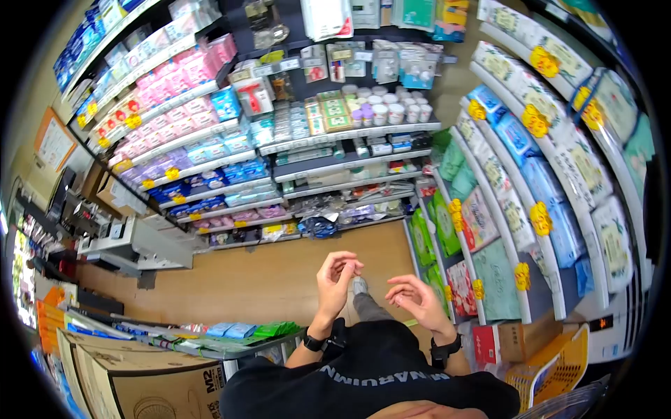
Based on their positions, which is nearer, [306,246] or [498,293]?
[498,293]

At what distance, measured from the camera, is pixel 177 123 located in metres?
0.680

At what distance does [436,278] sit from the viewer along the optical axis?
4.227 ft

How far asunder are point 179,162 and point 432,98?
1.519m

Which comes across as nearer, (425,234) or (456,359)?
(456,359)

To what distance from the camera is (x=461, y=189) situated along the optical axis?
3.174 ft

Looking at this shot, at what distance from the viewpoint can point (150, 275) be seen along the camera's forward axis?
5.406 feet

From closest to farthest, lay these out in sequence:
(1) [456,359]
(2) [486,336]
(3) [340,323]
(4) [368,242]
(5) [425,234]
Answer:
(1) [456,359] < (3) [340,323] < (2) [486,336] < (5) [425,234] < (4) [368,242]

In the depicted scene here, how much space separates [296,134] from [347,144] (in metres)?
0.331

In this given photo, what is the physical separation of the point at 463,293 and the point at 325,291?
99.7 cm

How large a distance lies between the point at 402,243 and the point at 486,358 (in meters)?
1.193

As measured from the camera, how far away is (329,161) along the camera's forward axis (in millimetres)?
1129

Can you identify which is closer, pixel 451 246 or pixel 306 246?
pixel 451 246

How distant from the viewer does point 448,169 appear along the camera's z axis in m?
1.014

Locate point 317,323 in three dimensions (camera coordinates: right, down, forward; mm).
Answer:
(-28, 234, 395)

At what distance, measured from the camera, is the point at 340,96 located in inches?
40.09

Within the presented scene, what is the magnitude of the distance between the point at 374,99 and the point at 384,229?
1.145m

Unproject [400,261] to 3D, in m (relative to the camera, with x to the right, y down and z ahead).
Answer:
(0.586, 0.444, 1.742)

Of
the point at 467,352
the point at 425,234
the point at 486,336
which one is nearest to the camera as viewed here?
the point at 486,336

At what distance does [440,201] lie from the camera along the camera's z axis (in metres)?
1.219

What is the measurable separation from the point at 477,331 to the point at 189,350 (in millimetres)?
1214

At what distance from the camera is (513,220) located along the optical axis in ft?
1.784

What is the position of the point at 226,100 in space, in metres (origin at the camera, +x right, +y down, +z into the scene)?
(-0.399, -0.411, 0.676)
